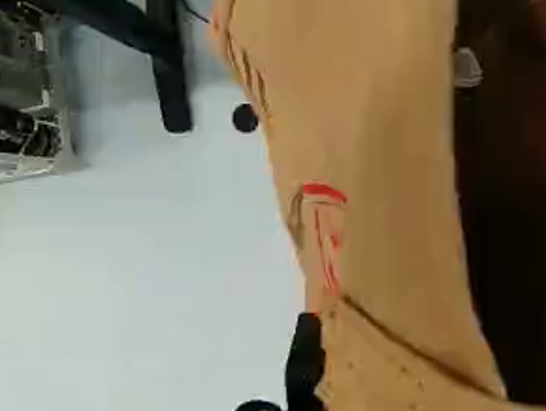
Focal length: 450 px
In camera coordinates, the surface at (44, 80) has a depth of 1.29 m.
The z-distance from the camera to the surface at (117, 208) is 1.35 m.
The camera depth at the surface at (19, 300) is 1.47 m.
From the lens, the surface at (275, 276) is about 1.17 m away.
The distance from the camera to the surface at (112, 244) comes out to 1.35 m.
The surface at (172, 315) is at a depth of 1.28 m.
